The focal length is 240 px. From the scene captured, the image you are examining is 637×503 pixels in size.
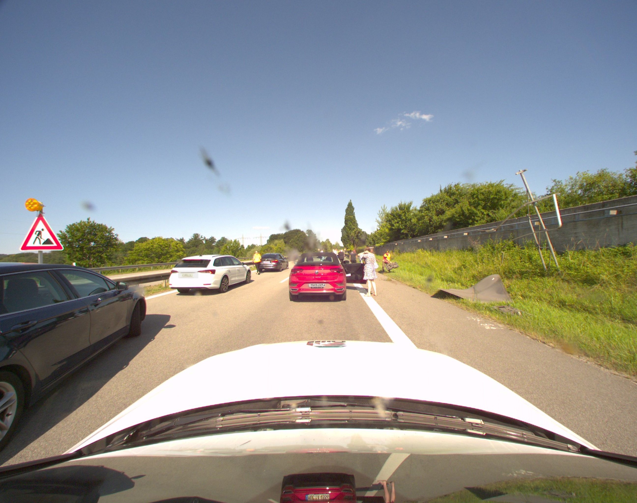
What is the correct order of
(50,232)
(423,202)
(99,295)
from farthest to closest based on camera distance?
1. (423,202)
2. (50,232)
3. (99,295)

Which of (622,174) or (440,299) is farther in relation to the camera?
(622,174)

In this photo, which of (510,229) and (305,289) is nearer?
(305,289)

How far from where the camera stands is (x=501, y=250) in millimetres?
11018

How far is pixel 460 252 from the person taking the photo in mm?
14620

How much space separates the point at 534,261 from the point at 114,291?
39.5 feet

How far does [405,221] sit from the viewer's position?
30340 mm

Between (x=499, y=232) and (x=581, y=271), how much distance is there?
18.2 ft

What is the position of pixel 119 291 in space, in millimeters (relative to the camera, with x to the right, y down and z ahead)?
(-3219, 650, 3773)

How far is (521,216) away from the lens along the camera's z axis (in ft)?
41.5

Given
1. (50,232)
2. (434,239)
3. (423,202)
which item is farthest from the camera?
(423,202)

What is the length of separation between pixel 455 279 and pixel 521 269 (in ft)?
9.27

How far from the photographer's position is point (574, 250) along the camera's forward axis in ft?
26.5

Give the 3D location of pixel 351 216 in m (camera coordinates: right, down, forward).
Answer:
(7.78, -8.99, 64.40)

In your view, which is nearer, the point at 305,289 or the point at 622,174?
the point at 305,289

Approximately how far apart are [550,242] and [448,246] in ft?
25.8

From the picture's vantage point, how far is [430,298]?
7516mm

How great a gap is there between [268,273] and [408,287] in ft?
34.7

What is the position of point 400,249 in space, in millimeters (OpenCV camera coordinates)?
(9320, -34, 28614)

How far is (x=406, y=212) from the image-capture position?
2979 centimetres

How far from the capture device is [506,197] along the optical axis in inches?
583

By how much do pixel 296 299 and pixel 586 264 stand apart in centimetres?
824

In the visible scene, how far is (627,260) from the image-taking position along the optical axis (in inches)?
236
